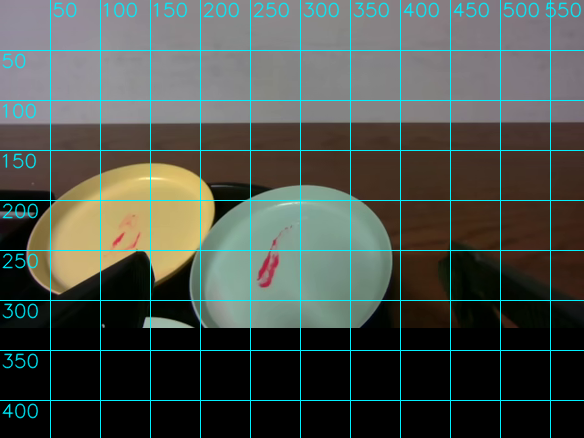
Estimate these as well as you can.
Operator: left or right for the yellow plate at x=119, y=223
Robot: left
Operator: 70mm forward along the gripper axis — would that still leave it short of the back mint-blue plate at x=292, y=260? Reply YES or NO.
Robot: YES
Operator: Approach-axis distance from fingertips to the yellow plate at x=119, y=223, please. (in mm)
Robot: 197mm
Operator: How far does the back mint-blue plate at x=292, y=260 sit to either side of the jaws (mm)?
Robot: 2mm to the right
